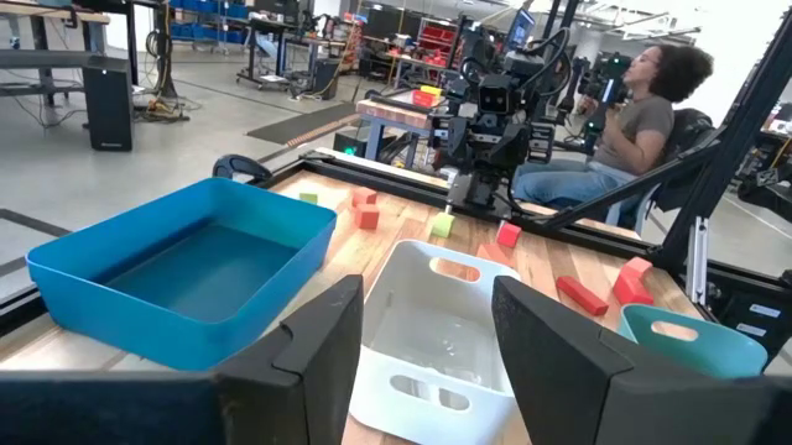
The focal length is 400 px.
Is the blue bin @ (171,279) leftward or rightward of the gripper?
Hmm, left.

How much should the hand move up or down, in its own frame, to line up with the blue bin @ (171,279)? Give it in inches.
You'd move 6 in down.

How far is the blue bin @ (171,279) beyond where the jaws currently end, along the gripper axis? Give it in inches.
11 in in the pointing direction.

